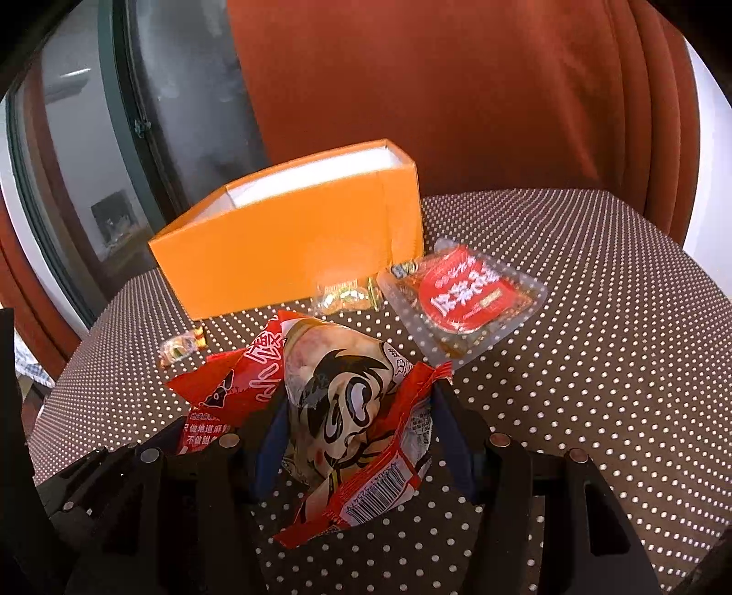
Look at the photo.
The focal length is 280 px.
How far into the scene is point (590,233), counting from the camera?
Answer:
307 millimeters
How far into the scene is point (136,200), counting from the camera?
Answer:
567 millimeters
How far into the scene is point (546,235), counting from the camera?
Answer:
316 millimeters
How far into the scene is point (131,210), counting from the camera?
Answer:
674 millimeters
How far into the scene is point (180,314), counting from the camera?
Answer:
355 millimeters
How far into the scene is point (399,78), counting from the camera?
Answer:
332 millimeters
